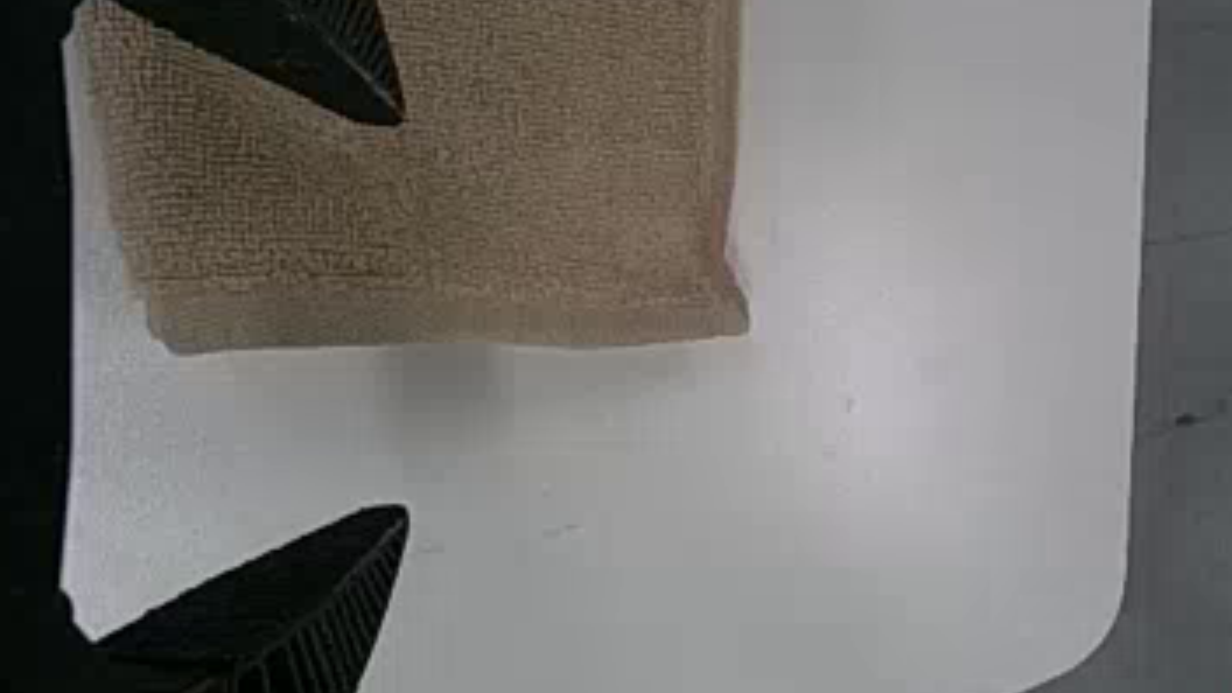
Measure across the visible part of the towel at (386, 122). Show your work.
Actual size ≈ 16.0 cm
Endpoints: (101, 127), (738, 116)
Apparent size = sqrt((738 - 101)^2 + (127 - 116)^2) = 637 px
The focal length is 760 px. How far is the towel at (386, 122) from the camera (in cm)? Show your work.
Distance = focal length * actual size / apparent size = 760 * 16.0 / 637 = 19.1 cm
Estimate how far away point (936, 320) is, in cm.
29.8
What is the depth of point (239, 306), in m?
0.169
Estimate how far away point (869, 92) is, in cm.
27.1
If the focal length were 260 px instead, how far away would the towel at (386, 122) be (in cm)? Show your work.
Distance = focal length * actual size / apparent size = 260 * 16.0 / 637 = 6.5 cm
